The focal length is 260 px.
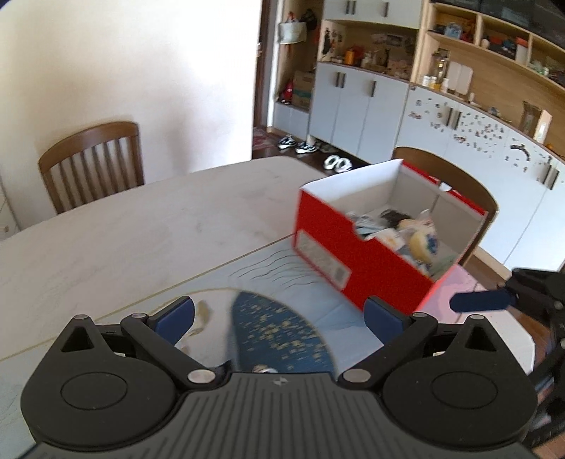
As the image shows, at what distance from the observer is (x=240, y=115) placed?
1235 mm

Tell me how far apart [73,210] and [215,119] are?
90.8 cm

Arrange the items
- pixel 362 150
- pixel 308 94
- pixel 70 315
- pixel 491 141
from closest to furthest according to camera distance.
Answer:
pixel 70 315
pixel 491 141
pixel 362 150
pixel 308 94

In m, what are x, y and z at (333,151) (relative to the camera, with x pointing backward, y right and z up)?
(-2.564, 0.546, 0.847)

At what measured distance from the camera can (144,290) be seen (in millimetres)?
315

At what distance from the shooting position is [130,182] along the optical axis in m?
1.006

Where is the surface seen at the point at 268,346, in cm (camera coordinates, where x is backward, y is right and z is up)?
(-27.8, -1.3, -12.6)

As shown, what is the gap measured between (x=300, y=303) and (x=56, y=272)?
384 mm

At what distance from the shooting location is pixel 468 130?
1.348 m

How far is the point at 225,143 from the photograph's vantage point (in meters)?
1.279

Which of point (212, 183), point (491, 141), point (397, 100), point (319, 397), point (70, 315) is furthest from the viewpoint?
point (397, 100)

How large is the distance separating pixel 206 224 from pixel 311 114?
2408 millimetres

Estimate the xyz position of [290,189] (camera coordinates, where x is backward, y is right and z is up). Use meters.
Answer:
(-0.549, 0.022, 0.094)

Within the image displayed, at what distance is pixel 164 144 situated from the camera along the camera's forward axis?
3.536 feet

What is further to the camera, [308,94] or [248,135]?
[308,94]

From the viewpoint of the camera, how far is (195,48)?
0.881 m

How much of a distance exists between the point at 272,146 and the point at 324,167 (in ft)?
2.233

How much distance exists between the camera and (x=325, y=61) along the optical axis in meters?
2.115

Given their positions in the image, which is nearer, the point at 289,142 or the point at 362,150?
the point at 362,150

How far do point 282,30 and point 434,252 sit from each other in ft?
9.654

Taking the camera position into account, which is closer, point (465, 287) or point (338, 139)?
point (465, 287)

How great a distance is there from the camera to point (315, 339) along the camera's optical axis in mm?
290

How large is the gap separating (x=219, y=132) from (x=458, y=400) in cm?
134.5
